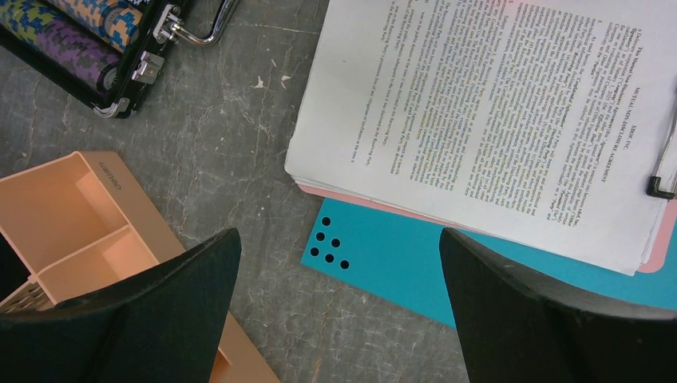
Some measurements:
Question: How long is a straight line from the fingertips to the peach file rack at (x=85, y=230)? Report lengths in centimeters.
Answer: About 31.7 cm from the peach file rack.

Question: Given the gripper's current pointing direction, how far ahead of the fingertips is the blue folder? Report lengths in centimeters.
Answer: 7.7 cm from the fingertips.

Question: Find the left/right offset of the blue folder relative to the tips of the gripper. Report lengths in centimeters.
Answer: It comes to 2.8 cm right.

